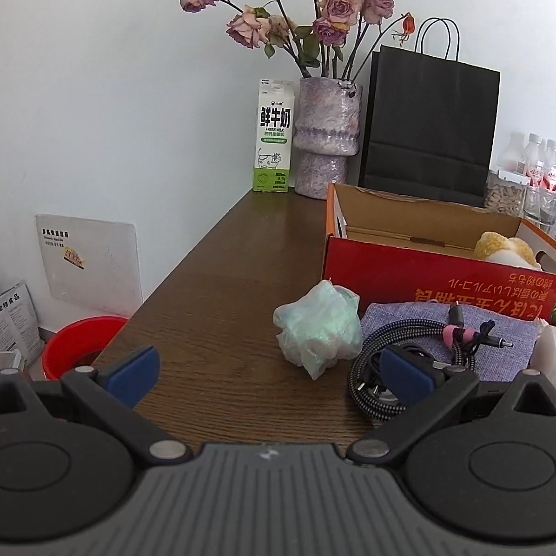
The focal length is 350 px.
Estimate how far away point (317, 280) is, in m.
0.377
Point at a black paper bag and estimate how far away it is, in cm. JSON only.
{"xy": [432, 109], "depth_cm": 56.9}
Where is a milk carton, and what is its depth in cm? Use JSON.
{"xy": [277, 95], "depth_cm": 62.8}
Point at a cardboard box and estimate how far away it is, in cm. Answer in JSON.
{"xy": [390, 248], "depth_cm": 28.4}
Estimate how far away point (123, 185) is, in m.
0.874
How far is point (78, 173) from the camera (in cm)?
88.4
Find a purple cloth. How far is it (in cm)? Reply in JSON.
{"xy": [496, 363], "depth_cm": 19.6}
